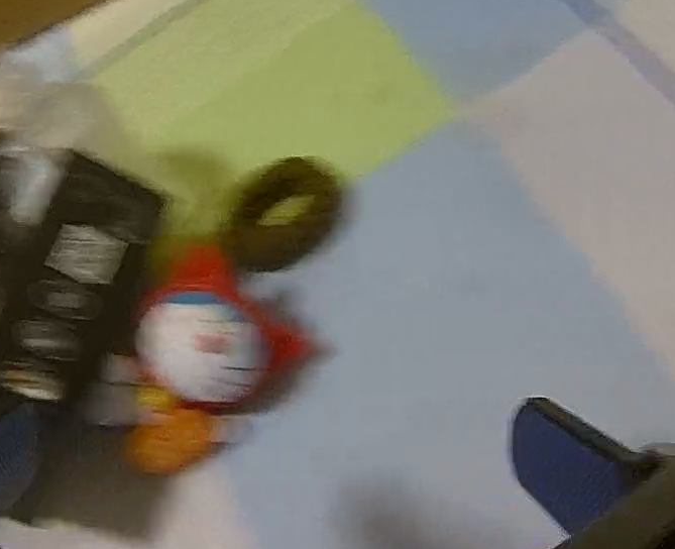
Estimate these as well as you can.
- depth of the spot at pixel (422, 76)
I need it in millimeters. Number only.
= 321
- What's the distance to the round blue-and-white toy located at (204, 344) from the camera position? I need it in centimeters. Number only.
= 24.4
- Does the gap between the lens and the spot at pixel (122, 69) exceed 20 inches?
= Nope.
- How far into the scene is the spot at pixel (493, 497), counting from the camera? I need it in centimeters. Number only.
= 23.1
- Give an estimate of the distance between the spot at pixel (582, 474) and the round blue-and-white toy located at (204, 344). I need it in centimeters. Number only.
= 16.1
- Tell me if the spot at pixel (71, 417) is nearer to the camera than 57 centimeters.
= Yep.
